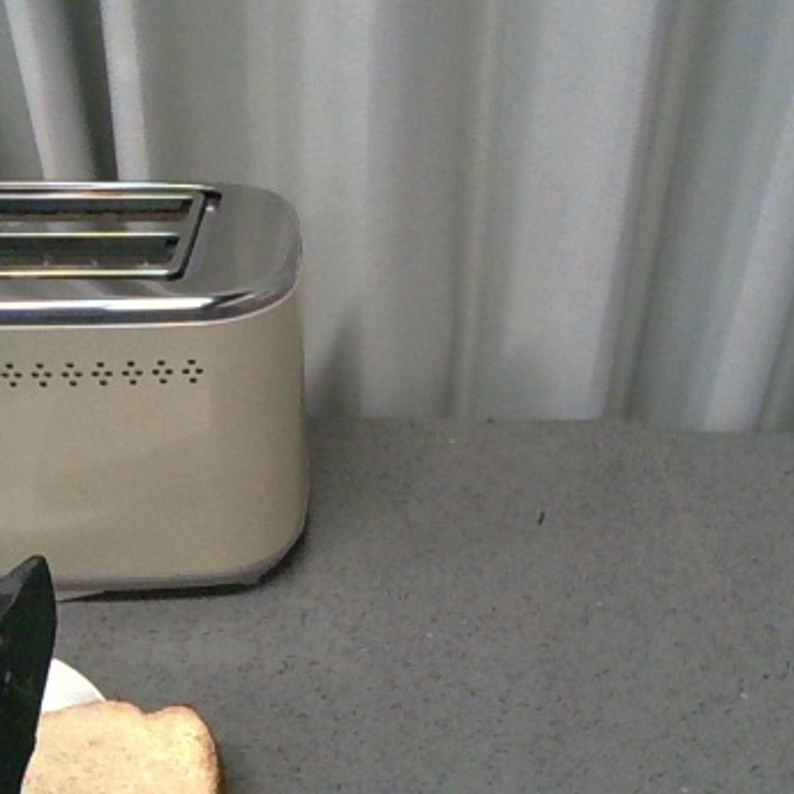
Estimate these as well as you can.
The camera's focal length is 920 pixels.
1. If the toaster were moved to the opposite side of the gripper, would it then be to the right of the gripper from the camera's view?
yes
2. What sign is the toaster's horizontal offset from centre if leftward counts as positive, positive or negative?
positive
